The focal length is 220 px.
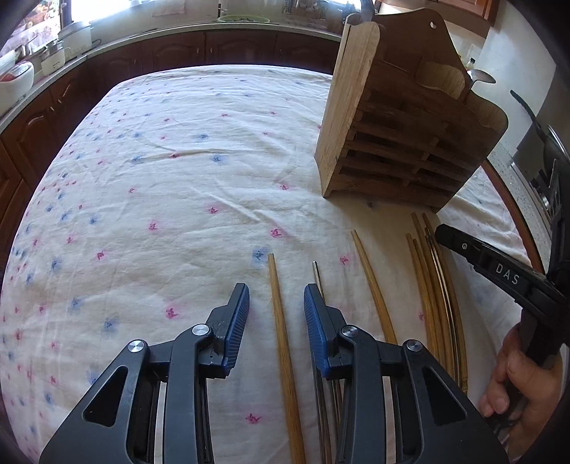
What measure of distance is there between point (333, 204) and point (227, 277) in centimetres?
10.1

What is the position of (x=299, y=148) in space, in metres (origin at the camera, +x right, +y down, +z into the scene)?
(0.025, -0.085, 0.206)

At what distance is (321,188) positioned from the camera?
180 mm

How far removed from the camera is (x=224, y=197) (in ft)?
0.527

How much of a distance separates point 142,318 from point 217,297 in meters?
0.049

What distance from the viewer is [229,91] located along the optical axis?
0.264 meters

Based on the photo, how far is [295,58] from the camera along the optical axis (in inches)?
34.73

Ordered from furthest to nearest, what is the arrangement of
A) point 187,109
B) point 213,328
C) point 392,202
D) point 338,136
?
point 187,109 → point 392,202 → point 338,136 → point 213,328

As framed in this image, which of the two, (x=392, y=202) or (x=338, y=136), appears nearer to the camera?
(x=338, y=136)

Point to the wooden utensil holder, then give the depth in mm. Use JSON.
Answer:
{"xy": [399, 143], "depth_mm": 126}

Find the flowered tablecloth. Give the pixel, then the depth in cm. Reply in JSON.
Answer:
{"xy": [160, 178], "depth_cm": 16.3}

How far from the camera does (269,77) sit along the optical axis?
310 mm

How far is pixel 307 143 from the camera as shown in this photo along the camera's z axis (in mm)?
213

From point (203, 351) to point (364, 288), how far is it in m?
0.110

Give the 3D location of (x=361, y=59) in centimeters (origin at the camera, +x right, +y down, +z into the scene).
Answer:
(5.1, -10.2, 9.1)

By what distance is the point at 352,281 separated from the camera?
5.46 inches

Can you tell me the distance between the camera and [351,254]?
0.491ft

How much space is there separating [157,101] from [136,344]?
313mm

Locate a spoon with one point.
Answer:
(481, 77)

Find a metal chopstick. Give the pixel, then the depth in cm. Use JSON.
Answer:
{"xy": [316, 275], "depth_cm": 13.7}

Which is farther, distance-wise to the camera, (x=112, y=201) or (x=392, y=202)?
(x=392, y=202)
